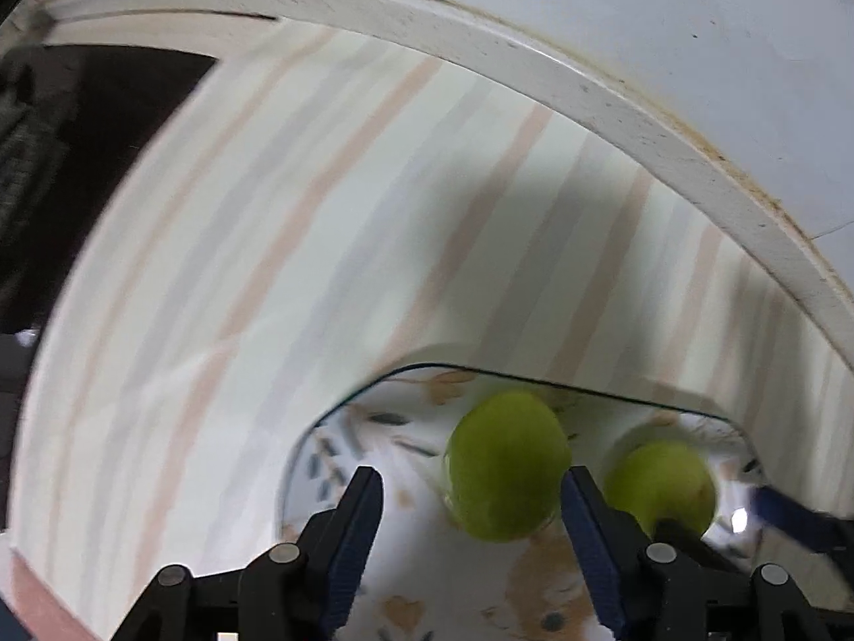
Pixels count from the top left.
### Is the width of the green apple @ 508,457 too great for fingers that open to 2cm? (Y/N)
Y

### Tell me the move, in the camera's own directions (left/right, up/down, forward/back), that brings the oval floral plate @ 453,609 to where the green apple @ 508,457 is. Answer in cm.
2.2cm right, then 9.0cm up, then 3.9cm back

